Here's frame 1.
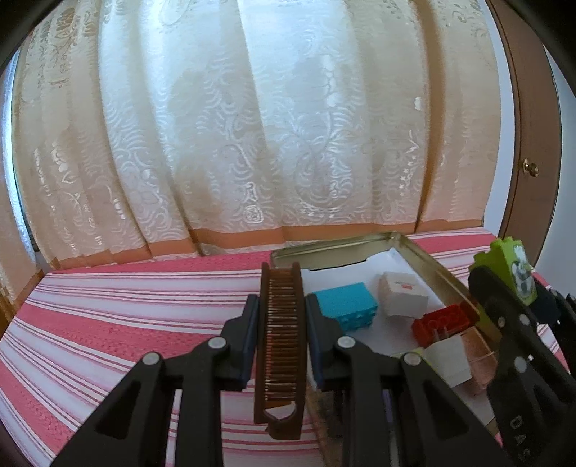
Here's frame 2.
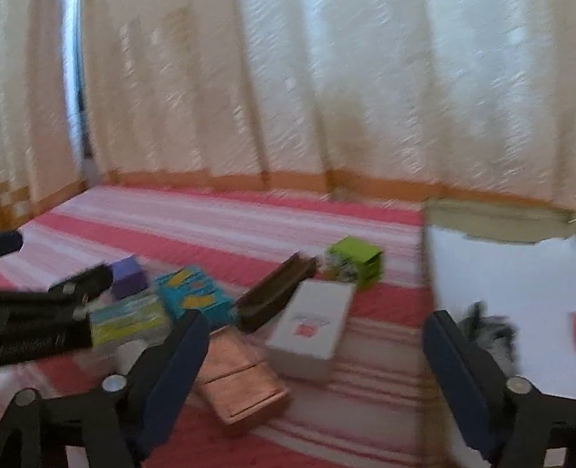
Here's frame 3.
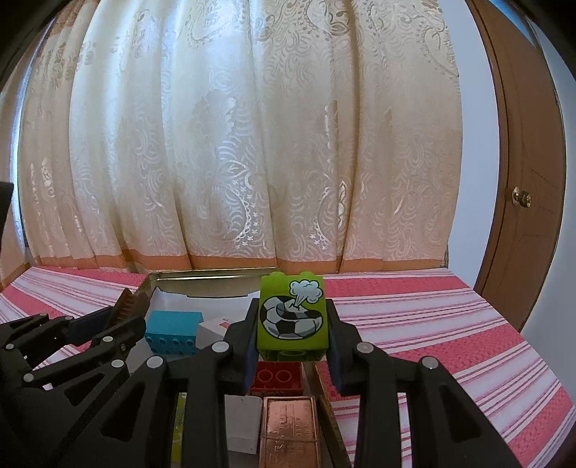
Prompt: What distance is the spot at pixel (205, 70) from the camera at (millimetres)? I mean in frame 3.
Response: ~232 mm

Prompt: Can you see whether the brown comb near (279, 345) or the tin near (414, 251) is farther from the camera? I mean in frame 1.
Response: The tin

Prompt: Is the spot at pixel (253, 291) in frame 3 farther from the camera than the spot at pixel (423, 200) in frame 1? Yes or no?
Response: No

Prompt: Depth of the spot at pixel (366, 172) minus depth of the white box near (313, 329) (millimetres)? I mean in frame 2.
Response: ~229 mm

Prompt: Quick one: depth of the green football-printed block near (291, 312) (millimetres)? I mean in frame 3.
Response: ~96 mm

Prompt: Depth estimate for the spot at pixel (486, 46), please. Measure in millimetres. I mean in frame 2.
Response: ~301 mm

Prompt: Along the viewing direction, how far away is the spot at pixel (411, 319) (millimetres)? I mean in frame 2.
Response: ~247 mm

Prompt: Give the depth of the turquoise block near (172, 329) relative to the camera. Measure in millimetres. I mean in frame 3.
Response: ~195 mm

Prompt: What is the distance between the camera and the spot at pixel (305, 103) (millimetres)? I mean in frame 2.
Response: ~413 mm

